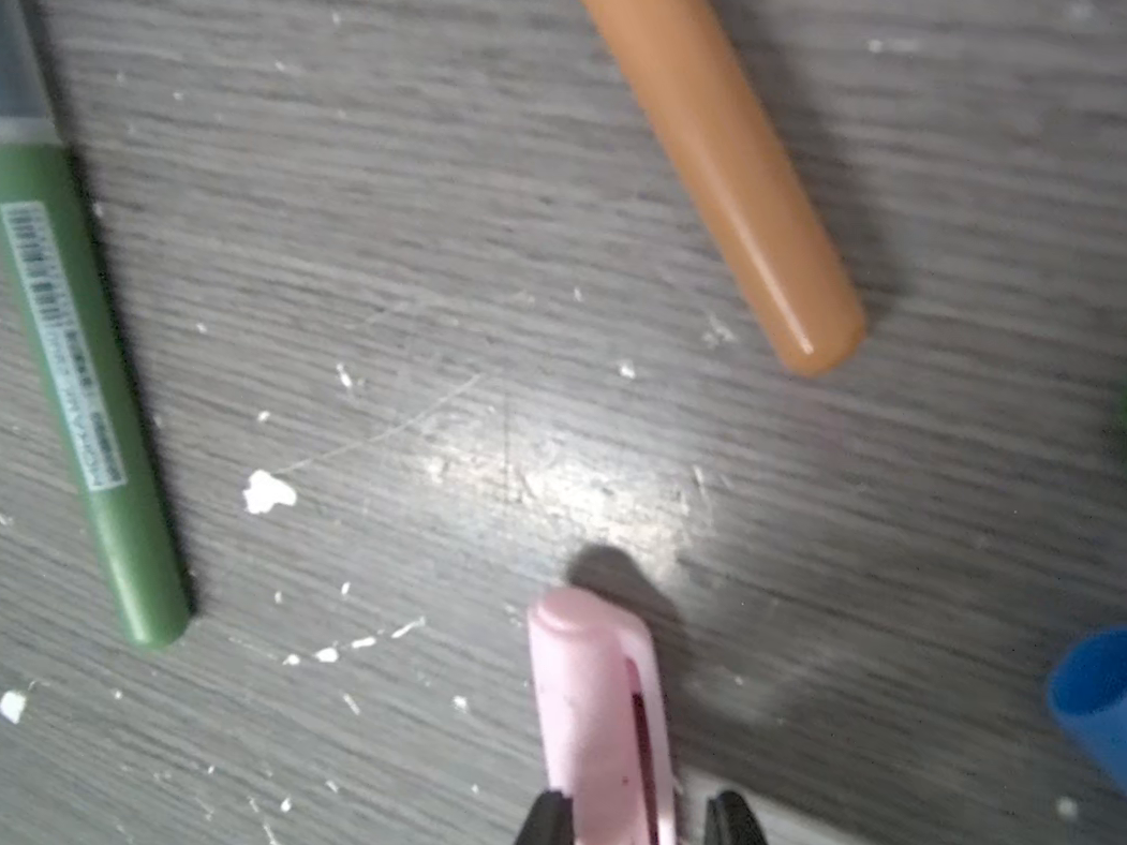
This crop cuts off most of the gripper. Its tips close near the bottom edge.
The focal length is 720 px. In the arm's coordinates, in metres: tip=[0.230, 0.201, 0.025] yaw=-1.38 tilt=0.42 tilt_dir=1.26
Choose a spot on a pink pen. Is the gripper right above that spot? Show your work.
Pink pen: pixel (593, 646)
Going straight down, the gripper lands at: (653, 786)
Gap right in the picture ~ -0.008 m
Gap up in the picture ~ 0.020 m
Picture right, in the arm's axes = (cos(yaw), sin(yaw)) = (cos(-1.38), sin(-1.38)) = (0.190, -0.982)
Picture up, in the arm's axes = (-sin(yaw), cos(yaw)) = (0.982, 0.190)
Move = gap right * picture right + gap up * picture up = -0.008 * (0.190, -0.982) + 0.020 * (0.982, 0.190) = (0.018, 0.012) m
Target = tip + move = (0.230, 0.201) + (0.018, 0.012) = (0.248, 0.213) m
Length of the move = sqrt(0.018**2 + 0.012**2) = 0.022 m
Lined up (within 0.02 m)? 0.022 >= 0.02, so no
